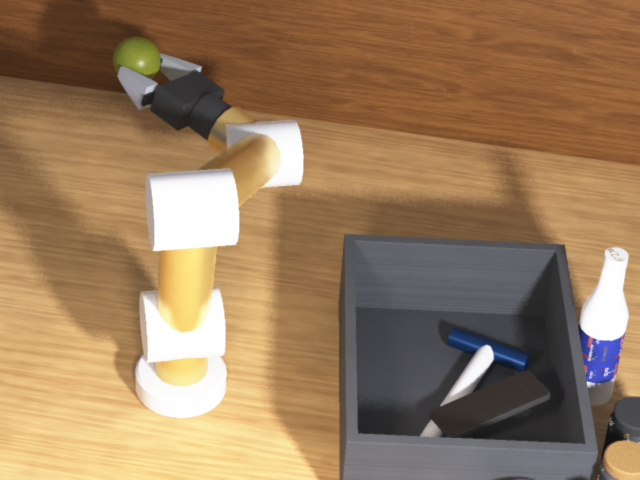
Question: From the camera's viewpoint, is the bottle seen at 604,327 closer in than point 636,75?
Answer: yes

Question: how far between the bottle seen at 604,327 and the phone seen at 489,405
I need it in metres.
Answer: 0.2 meters

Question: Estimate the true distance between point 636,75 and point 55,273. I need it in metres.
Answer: 0.9 meters

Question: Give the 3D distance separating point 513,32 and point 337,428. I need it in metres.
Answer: 0.7 meters

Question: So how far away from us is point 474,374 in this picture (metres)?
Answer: 2.5 meters

